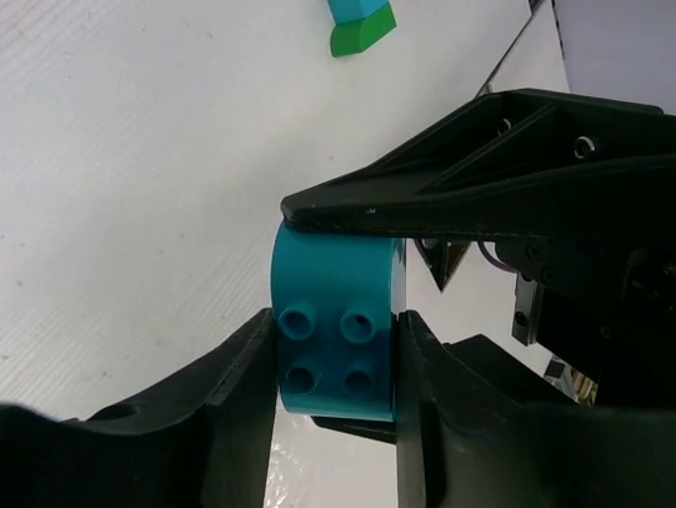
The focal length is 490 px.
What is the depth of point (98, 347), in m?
0.286
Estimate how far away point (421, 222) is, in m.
0.118
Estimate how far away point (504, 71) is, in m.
0.569
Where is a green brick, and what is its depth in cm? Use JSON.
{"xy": [352, 38], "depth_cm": 36.0}
